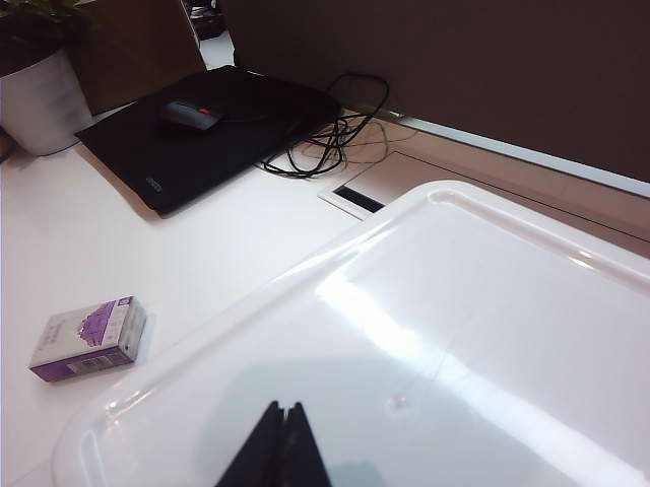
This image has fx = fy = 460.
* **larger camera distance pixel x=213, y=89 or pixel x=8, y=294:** Pixel x=213, y=89
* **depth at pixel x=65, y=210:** 60.1 cm
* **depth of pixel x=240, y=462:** 8.0 cm
